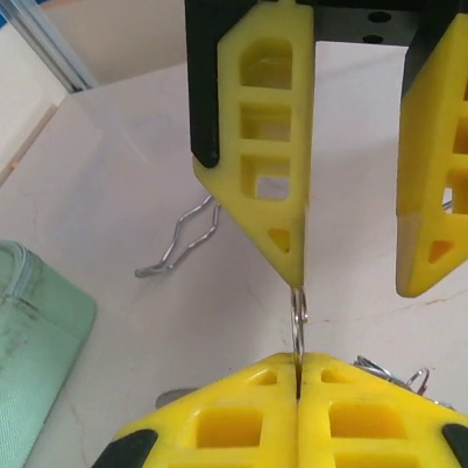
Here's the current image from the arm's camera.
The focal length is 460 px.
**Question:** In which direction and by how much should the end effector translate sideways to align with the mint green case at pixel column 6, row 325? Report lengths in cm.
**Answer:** 21.1 to the left

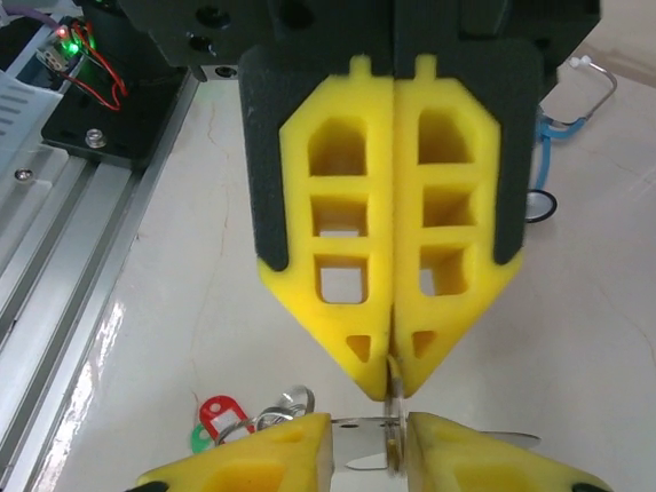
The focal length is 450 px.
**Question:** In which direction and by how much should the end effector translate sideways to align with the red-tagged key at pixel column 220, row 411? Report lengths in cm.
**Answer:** 8.4 to the left

